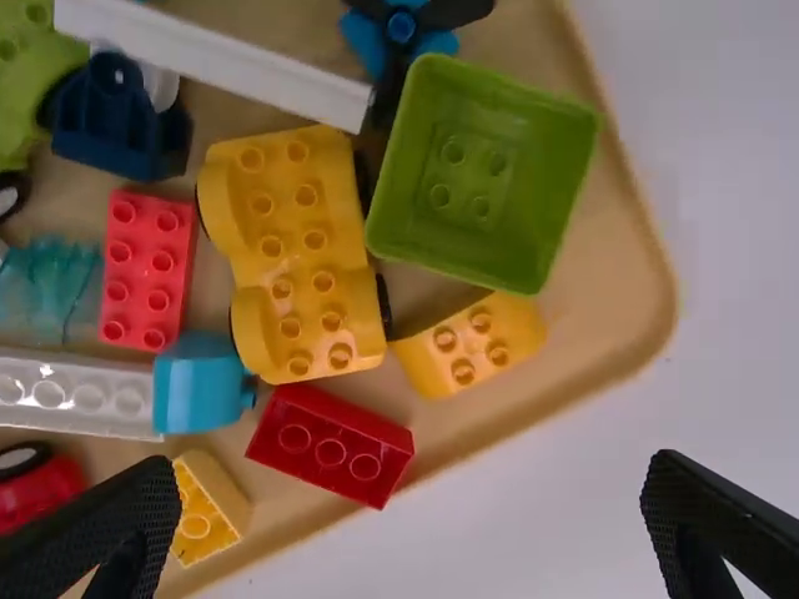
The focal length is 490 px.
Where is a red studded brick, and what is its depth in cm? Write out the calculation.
Position in the image: (146, 270)
Endpoints: (141, 351), (153, 195)
Size in pixels = √((153 - 141)² + (351 - 195)²) = 156 px
True size ≈ 6.5 cm
Depth = focal length · true size / size in pixels = 490 · 6.5 / 156 = 20.4 cm
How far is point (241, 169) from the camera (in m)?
0.18
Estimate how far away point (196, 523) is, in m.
0.21
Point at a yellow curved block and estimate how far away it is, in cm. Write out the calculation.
Position in the image: (472, 342)
Endpoints: (409, 376), (537, 312)
Size in pixels = √((537 - 409)² + (376 - 312)²) = 143 px
True size ≈ 6.1 cm
Depth = focal length · true size / size in pixels = 490 · 6.1 / 143 = 20.9 cm
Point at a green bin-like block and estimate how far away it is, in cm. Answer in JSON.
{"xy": [485, 172], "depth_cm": 17.9}
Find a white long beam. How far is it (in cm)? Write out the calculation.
Position in the image: (220, 60)
Endpoints: (203, 81), (220, 34)
Size in pixels = √((220 - 203)² + (81 - 34)²) = 50 px
True size ≈ 1.5 cm
Depth = focal length · true size / size in pixels = 490 · 1.5 / 50 = 14.7 cm
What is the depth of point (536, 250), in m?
0.17
